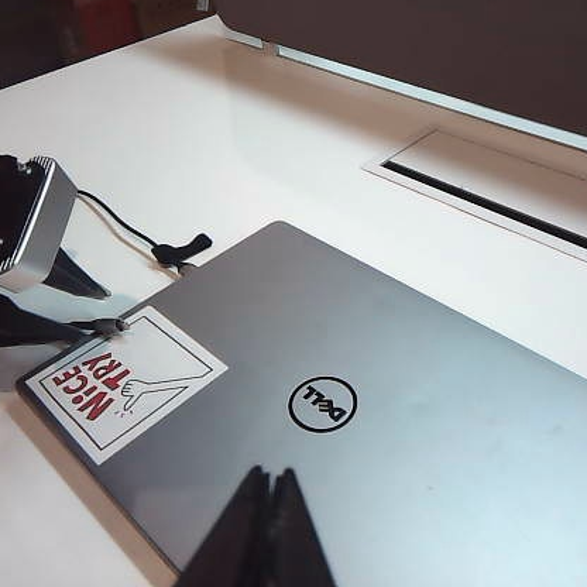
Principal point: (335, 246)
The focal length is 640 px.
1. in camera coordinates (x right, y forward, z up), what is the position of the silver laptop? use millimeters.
63, 338, -112
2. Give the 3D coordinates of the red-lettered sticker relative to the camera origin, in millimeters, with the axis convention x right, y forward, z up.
-132, 392, -85
